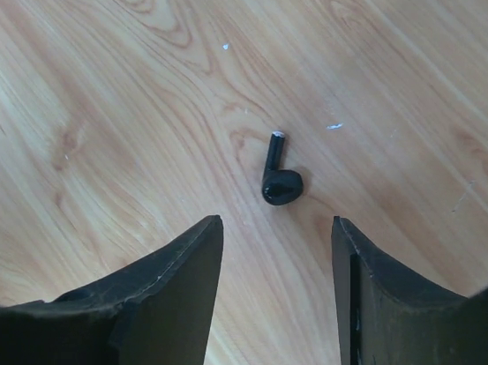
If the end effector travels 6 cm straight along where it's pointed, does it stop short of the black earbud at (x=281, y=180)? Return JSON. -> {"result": false}
